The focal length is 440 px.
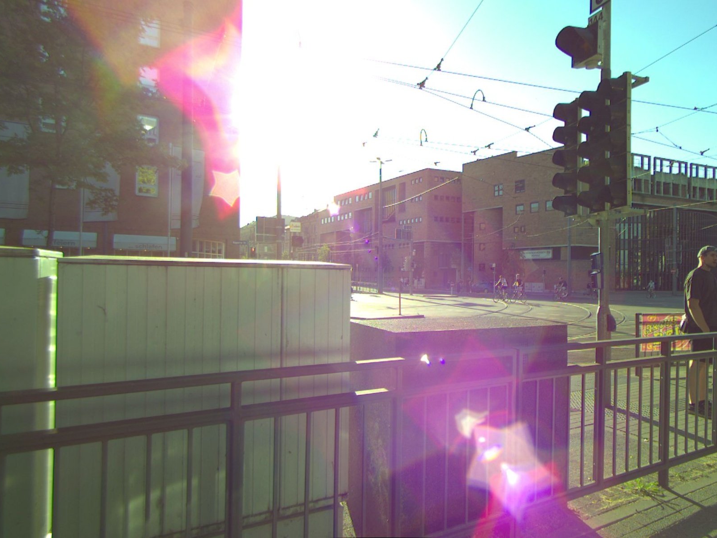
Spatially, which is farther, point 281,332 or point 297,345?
point 281,332

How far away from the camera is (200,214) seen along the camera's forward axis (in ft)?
89.5

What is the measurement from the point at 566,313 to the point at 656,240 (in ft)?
186

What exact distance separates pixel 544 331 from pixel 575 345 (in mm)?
2794

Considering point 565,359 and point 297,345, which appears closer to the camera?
point 565,359

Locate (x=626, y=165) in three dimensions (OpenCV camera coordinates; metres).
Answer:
(2.77, -1.03, 4.41)

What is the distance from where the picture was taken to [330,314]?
18.7 m

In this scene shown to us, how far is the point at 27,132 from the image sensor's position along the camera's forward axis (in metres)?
11.7

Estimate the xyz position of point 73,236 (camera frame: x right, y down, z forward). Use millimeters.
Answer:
(-14921, -1641, 24184)

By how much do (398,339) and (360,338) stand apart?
961 mm

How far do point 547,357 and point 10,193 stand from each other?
22.1m

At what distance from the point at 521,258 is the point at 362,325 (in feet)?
191

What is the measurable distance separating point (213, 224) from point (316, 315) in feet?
43.0

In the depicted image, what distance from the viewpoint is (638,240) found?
204 feet

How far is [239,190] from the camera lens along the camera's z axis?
2835 cm

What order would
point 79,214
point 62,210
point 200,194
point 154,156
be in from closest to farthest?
point 154,156, point 79,214, point 62,210, point 200,194

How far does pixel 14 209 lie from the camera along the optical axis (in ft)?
64.8

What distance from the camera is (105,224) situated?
82.5ft

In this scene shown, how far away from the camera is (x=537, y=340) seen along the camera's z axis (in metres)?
10.8

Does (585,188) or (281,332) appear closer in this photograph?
(585,188)

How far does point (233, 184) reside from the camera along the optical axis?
28083 millimetres

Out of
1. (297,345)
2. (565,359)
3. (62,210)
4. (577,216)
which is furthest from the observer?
(62,210)

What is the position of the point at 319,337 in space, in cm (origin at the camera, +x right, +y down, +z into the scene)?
(-98, 166, 1114)
